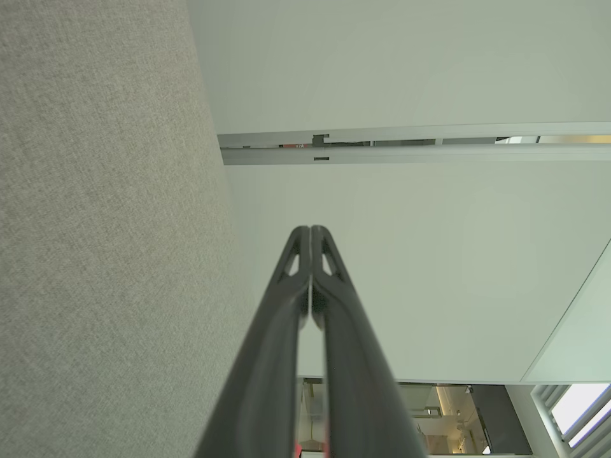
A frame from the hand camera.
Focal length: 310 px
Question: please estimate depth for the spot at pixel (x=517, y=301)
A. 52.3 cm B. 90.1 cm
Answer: B. 90.1 cm

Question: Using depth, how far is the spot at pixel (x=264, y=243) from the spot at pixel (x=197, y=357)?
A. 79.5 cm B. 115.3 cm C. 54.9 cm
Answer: C. 54.9 cm

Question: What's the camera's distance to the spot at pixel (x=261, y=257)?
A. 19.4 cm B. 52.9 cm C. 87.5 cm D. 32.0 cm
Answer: C. 87.5 cm

